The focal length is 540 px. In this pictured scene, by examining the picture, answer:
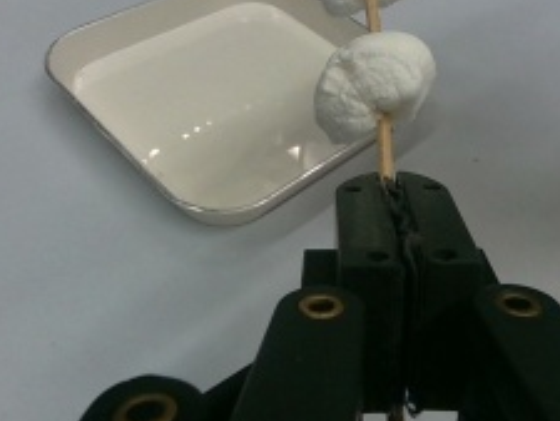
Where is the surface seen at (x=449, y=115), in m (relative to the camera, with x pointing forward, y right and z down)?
(0.282, 0.091, -0.051)

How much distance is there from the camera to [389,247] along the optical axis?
0.264ft

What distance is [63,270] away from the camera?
221 mm

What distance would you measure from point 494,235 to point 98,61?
221 millimetres

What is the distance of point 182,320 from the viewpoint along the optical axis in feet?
0.679

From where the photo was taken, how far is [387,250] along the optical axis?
79mm

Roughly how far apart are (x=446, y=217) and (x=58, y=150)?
220mm

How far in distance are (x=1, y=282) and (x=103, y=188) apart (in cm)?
5.5

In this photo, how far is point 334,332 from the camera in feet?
0.218

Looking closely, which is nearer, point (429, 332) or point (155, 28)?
point (429, 332)

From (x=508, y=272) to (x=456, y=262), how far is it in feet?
0.542

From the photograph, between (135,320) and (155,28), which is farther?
(155,28)

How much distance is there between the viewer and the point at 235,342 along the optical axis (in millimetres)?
202

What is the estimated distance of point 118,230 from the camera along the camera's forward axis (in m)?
0.233

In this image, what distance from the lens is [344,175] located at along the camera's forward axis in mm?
253

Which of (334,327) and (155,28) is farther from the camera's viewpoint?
(155,28)

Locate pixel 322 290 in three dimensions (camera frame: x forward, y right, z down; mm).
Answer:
(74, 6, 11)
